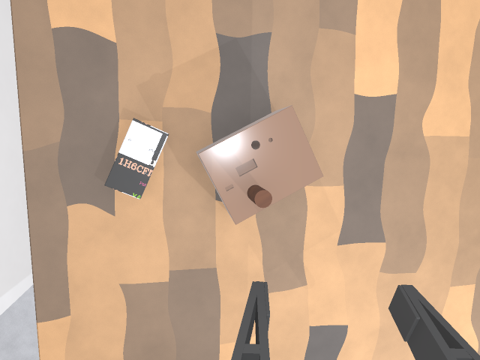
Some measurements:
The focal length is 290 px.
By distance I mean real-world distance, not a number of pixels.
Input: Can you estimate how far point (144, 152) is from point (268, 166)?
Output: 14.1 cm
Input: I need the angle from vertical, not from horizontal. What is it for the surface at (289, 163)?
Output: 90°
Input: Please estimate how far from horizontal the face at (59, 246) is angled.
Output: 0°
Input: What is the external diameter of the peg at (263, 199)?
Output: 1.7 cm
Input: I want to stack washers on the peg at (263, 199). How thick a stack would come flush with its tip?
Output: 3.4 cm
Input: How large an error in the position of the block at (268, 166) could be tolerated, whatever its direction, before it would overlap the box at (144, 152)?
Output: 3.7 cm
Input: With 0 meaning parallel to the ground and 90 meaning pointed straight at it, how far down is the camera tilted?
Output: 77°
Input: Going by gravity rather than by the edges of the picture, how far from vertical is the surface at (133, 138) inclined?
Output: 90°
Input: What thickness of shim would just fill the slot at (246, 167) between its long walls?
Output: 1.0 cm
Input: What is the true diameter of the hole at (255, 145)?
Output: 1.0 cm
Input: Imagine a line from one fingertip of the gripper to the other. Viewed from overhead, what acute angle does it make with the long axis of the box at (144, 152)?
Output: 67°
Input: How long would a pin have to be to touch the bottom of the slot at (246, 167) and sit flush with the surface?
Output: 0.6 cm
